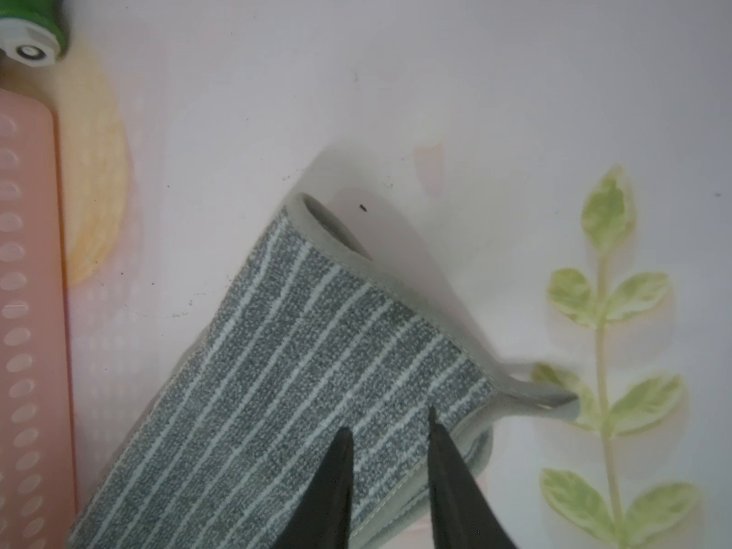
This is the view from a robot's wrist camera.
How far is the spot at pixel (363, 202) from me, looking through this camera? Answer in metres. Leave out the unit.
Answer: 0.137
How far is the spot at pixel (569, 81) from me, looking through this camera? Answer in metres. Leave out the unit.
Answer: 0.107
How far is the spot at pixel (540, 27) from me, looking through this camera? Answer in metres. Leave out the unit.
Answer: 0.107
How far is the spot at pixel (301, 93) from me, looking through this camera? Answer in metres. Leave out the unit.
Answer: 0.139
How far is the spot at pixel (447, 476) from me, looking through this camera? Answer in metres. Leave out the unit.
Answer: 0.072
How far is the spot at pixel (298, 522) from me, looking through this camera? Answer in metres. Leave out the unit.
Answer: 0.063
